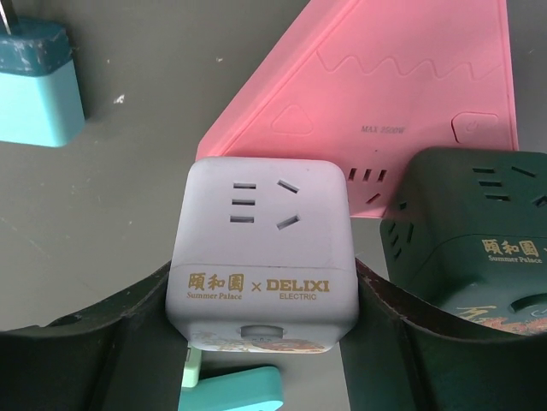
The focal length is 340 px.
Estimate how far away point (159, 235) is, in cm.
20.9
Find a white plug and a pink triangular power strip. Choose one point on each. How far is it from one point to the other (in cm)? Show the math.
White plug: pixel (262, 277), depth ~ 9.5 cm
Pink triangular power strip: pixel (367, 83), depth ~ 10.8 cm
Difference in the image plane ~ 6.9 cm
Depth difference = 10.8 - 9.5 = 1.3 cm
Distance = sqrt(difference in the image plane**2 + depth difference**2) = sqrt(6.9**2 + 1.3**2) = 7.0 cm
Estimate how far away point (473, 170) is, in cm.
11.7
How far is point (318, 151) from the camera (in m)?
0.12
